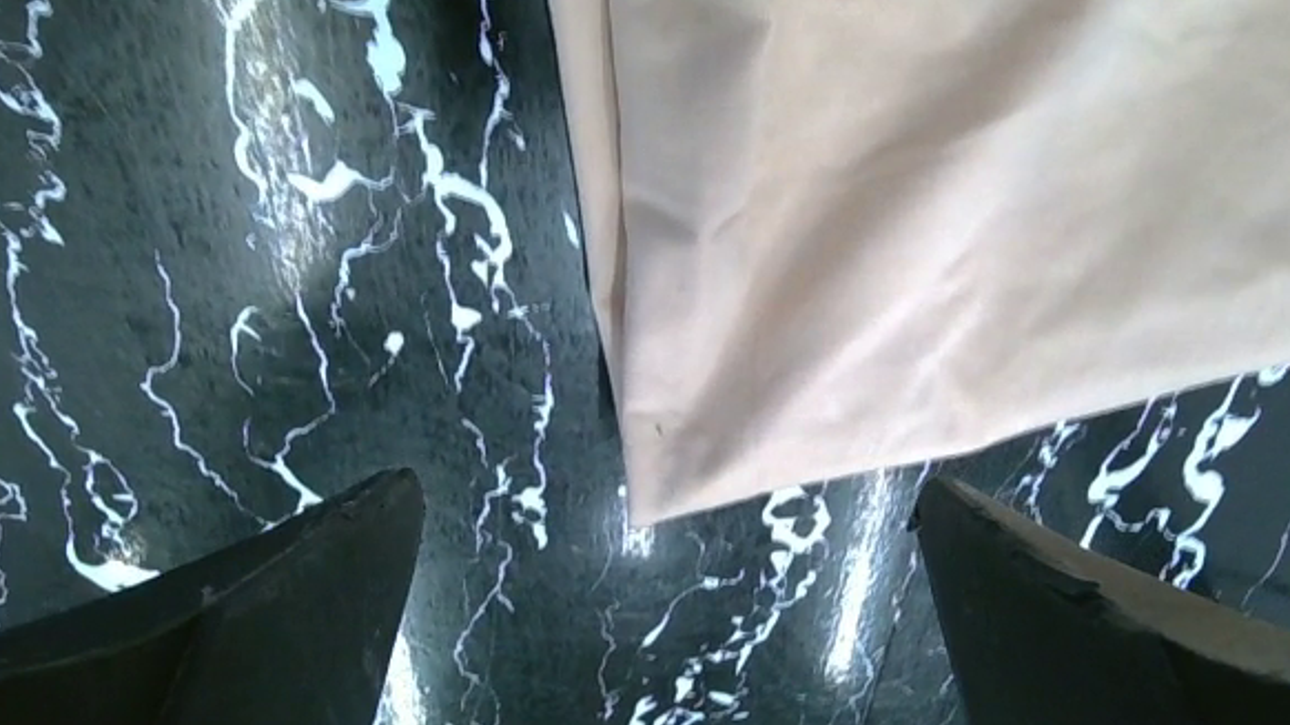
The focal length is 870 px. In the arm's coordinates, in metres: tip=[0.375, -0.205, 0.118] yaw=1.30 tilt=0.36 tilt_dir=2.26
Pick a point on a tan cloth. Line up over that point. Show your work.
Tan cloth: pixel (978, 138)
Going straight down, the gripper lands at: (602, 260)
Error right in the image ≈ 0.092 m
Error up in the image ≈ 0.032 m
Image right, in the arm's axes = (cos(yaw), sin(yaw)) = (cos(1.30), sin(1.30)) = (0.267, 0.964)
Image up, in the arm's axes = (-sin(yaw), cos(yaw)) = (-0.964, 0.267)
Move = error right × image right + error up × image up = 0.092 × (0.267, 0.964) + 0.032 × (-0.964, 0.267) = (-0.006, 0.097) m
New position = tip + move = (0.375, -0.205) + (-0.006, 0.097) = (0.369, -0.108) m
Distance to move = √((-0.006)² + 0.097²) = 0.097 m
Lined up to begin with (within 0.02 m)? 0.097 ≥ 0.02, so no
